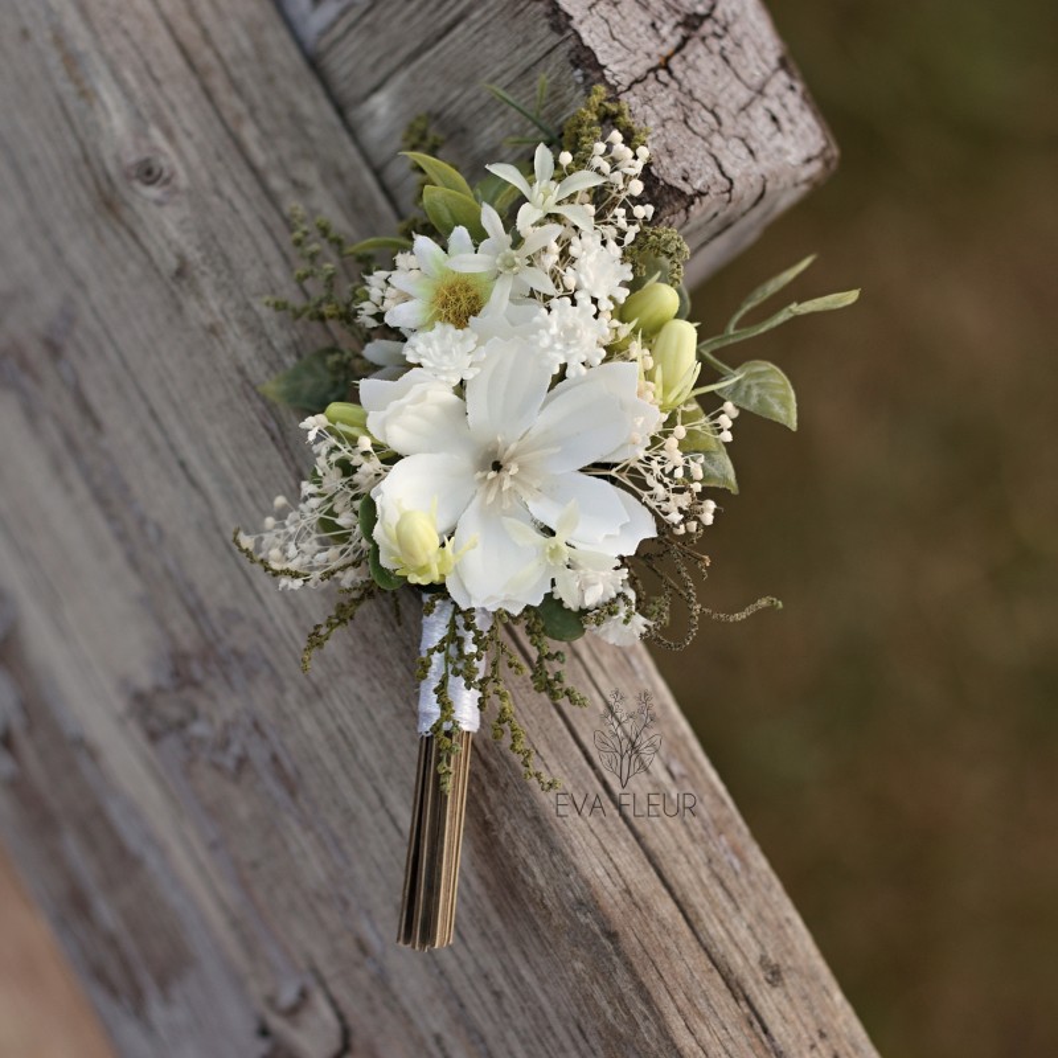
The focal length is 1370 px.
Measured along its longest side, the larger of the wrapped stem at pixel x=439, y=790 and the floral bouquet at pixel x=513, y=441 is the floral bouquet.
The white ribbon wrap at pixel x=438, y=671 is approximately 0.9 cm in width.
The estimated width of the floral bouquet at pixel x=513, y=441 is 7.8 cm.
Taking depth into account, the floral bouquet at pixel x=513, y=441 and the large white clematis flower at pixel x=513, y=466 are 0.4 cm apart.
